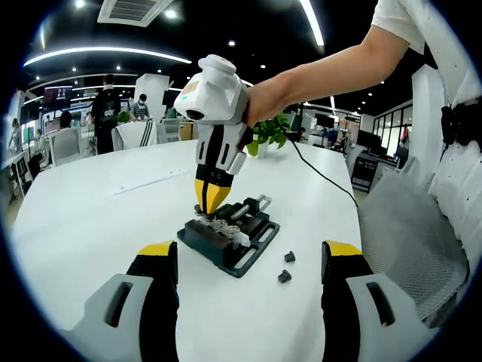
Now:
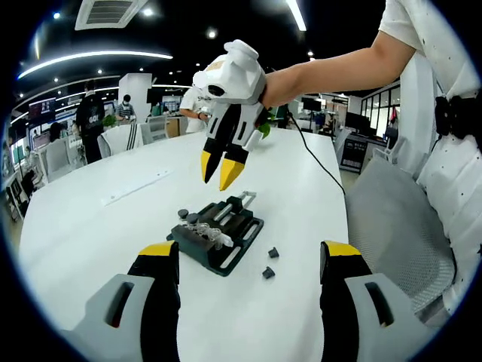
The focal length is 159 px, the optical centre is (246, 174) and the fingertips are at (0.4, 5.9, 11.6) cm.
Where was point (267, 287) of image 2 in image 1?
[282, 291]
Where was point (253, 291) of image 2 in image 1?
[268, 294]
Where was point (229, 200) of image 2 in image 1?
[246, 202]
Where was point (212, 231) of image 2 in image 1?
[230, 228]
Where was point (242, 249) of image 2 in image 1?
[257, 251]
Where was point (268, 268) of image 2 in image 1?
[285, 271]
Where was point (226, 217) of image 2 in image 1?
[242, 218]
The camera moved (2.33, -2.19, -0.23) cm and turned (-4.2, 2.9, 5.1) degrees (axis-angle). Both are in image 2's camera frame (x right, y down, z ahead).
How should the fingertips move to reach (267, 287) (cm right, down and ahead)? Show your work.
In image 1: (282, 291)
Lens distortion: noticeable, but triangulation still works here
Without the rotation = (282, 291) rotated by (4.2, -2.9, -5.1) degrees = (281, 270)
Disparity in y = 270 − 287 = -17 px
Pixels from centre = 270 − 174 = 96 px
Depth = (focal length × move down − pixels from centre × move ahead) / disparity = (159 × (-2.19) − 96 × (-0.23)) / (-17) = (-348.21 − (-22.08)) / (-17) = -326.13 / (-17) = 19.2 cm
Right of the camera ≈ 3.1 cm
Down from the camera ≈ 16.9 cm
From the fingertips = (right, down, depth) − fingertips = (3.1, 16.9, 19.2) − (0.4, 5.9, 11.6) = (2.7, 11.0, 7.6) cm
Would the fingertips close on that exact spot? no
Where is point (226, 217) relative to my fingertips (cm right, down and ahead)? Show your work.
In image 1: (242, 218)
Lens distortion: too large to triangulate
Depth by eye ≈ 30.5 cm
Right of the camera ≈ -4.0 cm
Down from the camera ≈ 8.4 cm
From the fingertips = (right, down, depth) − fingertips = (-4.0, 8.4, 30.5) − (0.4, 5.9, 11.6) = (-4.4, 2.5, 18.9) cm
Would the fingertips close on that exact spot? no
